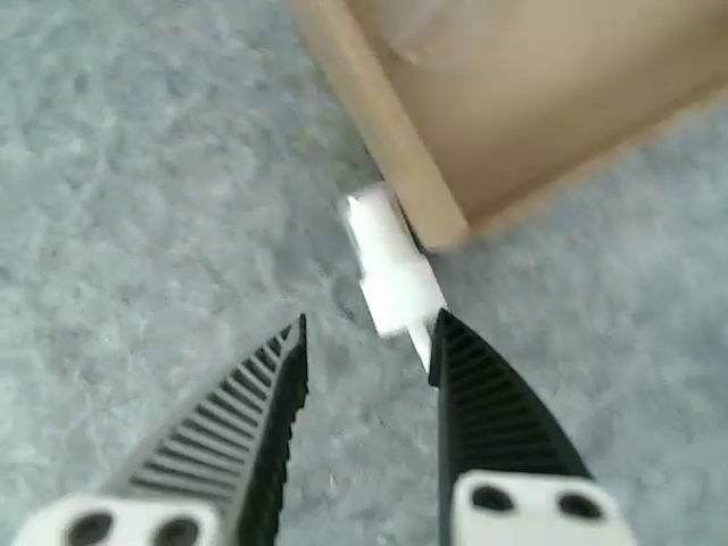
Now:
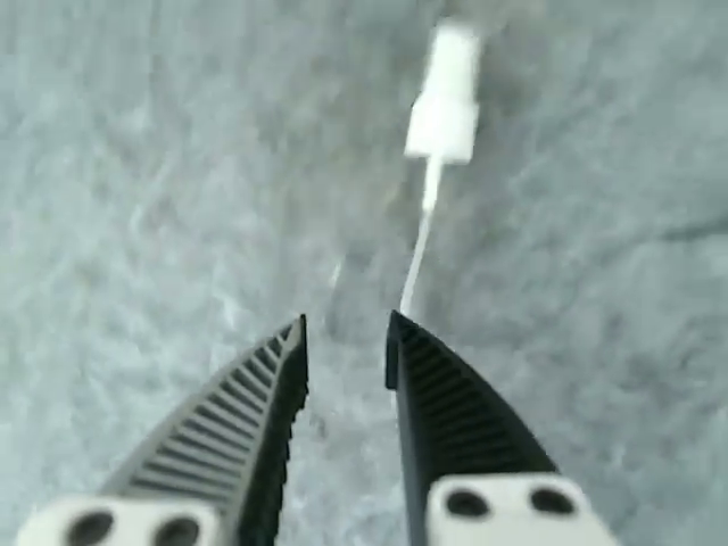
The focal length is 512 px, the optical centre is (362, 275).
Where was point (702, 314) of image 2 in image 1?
out of view
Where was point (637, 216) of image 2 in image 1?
hidden
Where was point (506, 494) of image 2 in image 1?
on the gripper
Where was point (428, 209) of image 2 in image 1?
hidden
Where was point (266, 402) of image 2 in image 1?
on the gripper
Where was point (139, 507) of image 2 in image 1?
on the gripper
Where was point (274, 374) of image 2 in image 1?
on the gripper
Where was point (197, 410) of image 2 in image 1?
on the gripper
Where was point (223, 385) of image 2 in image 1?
on the gripper
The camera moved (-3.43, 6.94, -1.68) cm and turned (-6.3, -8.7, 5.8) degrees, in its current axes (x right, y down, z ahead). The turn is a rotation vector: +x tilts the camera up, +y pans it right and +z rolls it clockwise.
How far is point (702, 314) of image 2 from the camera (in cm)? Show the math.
In image 1: out of view, so can't triangulate
Estimated depth ≈ 18.5 cm
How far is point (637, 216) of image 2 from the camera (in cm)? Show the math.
In image 1: hidden, so can't triangulate
Estimated depth ≈ 18.5 cm
